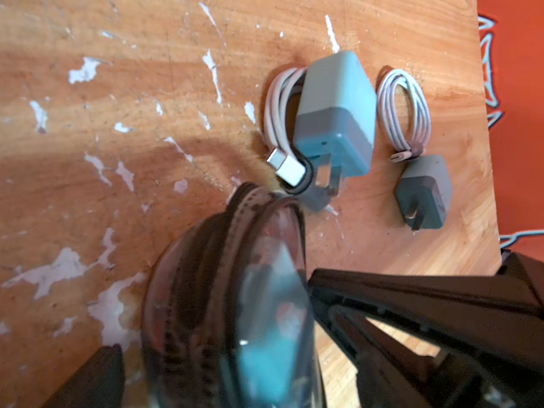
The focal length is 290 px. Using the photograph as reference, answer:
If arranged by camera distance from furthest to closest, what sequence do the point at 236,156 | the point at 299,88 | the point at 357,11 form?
the point at 357,11, the point at 299,88, the point at 236,156

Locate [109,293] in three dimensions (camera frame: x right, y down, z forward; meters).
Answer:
(-0.056, 0.029, 0.096)

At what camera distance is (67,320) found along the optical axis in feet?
0.287

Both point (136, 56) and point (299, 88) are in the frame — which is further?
point (299, 88)

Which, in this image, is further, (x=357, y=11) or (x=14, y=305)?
(x=357, y=11)

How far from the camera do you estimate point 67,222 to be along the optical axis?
8.8 centimetres

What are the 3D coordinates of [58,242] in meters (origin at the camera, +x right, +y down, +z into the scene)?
(-0.067, 0.011, 0.086)

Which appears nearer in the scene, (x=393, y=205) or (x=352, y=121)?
(x=352, y=121)

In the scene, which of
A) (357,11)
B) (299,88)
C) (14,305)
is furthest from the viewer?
(357,11)

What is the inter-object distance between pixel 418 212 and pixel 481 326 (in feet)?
0.476

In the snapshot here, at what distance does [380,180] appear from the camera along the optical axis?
0.233m

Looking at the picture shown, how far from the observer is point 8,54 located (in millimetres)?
77

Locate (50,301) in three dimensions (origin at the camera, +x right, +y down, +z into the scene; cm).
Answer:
(-6.8, 2.8, 8.4)

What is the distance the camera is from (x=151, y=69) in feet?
0.354

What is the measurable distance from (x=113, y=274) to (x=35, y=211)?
31 millimetres

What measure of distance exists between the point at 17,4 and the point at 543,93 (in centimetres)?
63.4

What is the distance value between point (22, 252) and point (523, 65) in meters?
0.652

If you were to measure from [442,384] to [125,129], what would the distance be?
0.532 ft

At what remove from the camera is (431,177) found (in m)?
0.234

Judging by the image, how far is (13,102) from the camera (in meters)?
0.078

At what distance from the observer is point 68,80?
88mm

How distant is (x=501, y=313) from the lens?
11.1cm

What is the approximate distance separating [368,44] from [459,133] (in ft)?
0.687
